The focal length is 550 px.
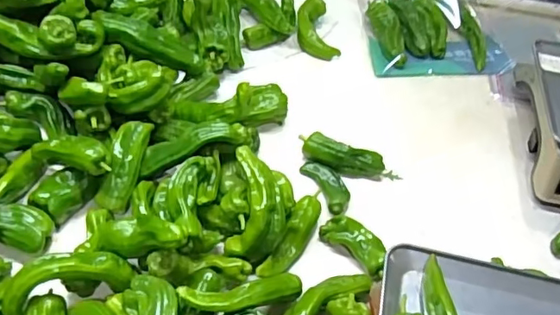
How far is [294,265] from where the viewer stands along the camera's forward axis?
0.73 m

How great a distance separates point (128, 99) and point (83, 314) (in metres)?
0.33

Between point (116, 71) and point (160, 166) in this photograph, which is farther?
point (116, 71)

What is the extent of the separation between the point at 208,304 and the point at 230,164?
0.22 meters

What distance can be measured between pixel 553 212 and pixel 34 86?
33.48 inches

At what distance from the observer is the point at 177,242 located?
0.61m

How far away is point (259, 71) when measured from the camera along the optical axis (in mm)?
1081

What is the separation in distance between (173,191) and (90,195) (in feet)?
0.45

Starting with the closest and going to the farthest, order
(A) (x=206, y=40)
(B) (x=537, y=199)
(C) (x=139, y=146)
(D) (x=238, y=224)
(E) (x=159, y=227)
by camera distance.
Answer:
(E) (x=159, y=227), (D) (x=238, y=224), (C) (x=139, y=146), (B) (x=537, y=199), (A) (x=206, y=40)

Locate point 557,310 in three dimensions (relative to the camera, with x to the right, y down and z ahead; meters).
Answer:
(0.292, 0.160, 0.568)

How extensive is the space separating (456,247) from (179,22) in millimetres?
714

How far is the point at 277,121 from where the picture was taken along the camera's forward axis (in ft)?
3.09

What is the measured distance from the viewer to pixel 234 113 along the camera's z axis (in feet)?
2.73

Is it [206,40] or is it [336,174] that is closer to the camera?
[336,174]

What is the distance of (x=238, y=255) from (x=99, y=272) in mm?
166

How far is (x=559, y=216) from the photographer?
0.82 metres

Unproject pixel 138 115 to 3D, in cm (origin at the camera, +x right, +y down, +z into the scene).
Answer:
(-21.4, -6.4, 82.7)

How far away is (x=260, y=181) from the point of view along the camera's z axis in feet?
2.33

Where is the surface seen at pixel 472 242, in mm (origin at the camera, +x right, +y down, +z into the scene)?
(286, 127, 806)

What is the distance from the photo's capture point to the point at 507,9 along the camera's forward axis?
1.42 metres

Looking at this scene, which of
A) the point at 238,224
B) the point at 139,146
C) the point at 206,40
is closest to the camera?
the point at 238,224

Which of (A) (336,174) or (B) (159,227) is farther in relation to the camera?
(A) (336,174)

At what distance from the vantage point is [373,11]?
1278mm
